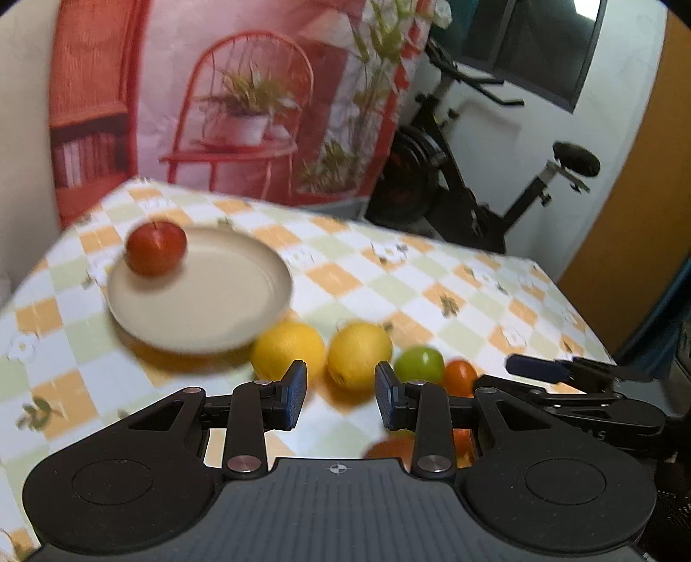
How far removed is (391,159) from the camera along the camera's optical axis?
1403 mm

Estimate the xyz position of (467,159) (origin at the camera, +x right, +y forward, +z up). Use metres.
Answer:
(0.640, 1.433, 0.663)

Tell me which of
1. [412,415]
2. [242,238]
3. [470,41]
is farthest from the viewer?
[470,41]

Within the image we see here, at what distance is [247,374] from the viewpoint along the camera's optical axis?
0.866 ft

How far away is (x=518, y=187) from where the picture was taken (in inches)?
51.34

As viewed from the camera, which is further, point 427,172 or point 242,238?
point 427,172

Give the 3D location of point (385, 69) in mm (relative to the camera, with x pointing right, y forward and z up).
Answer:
(174, 990, 829)

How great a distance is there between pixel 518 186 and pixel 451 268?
112.4cm

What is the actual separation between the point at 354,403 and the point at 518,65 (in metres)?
1.784

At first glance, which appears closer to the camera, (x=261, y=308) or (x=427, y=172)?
(x=261, y=308)

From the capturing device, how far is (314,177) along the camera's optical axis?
1.126m

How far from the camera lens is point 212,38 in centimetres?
53.9

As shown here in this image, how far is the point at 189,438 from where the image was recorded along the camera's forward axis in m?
0.070

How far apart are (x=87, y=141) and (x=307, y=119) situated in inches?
26.21

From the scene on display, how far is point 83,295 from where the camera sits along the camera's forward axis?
0.263m

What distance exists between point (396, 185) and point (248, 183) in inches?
29.79

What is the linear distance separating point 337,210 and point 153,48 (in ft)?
3.235

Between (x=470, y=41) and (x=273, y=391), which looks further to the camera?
(x=470, y=41)

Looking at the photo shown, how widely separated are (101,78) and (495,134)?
1554 mm

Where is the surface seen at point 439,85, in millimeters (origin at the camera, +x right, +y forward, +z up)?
(429, 1136, 886)

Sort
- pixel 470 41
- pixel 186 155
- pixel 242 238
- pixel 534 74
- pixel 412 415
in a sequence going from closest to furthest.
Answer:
pixel 412 415
pixel 242 238
pixel 186 155
pixel 534 74
pixel 470 41

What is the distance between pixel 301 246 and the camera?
17.47 inches

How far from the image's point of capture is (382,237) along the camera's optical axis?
534 mm
